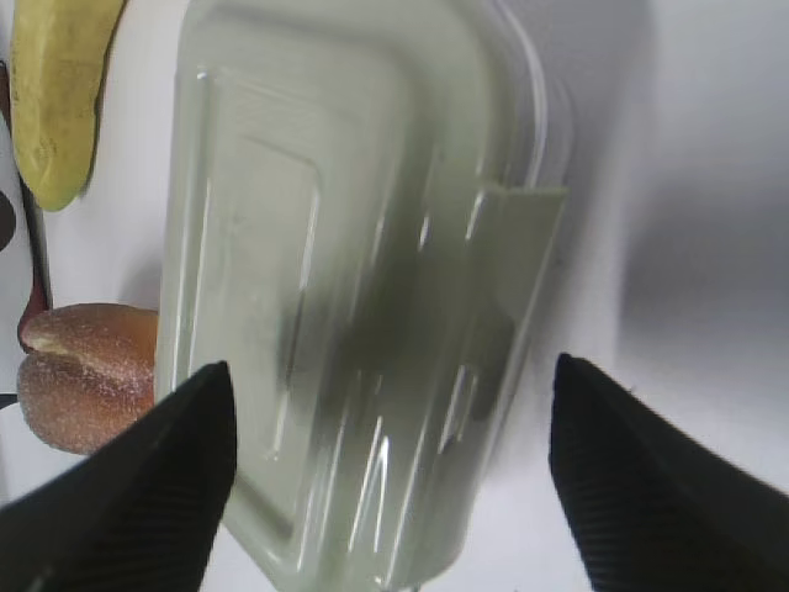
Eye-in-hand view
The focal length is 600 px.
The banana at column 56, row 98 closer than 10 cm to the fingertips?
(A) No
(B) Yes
(A) No

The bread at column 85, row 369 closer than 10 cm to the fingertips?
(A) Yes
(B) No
(B) No

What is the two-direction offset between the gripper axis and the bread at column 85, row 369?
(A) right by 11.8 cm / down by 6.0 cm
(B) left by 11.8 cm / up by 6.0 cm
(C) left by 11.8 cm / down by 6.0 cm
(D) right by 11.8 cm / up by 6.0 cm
(C) left by 11.8 cm / down by 6.0 cm

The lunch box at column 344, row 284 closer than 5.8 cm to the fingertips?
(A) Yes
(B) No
(A) Yes

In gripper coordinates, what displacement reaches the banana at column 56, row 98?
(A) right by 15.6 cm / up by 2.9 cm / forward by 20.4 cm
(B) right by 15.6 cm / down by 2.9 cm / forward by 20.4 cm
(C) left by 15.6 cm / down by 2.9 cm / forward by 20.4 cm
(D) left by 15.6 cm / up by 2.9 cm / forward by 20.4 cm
(D) left by 15.6 cm / up by 2.9 cm / forward by 20.4 cm

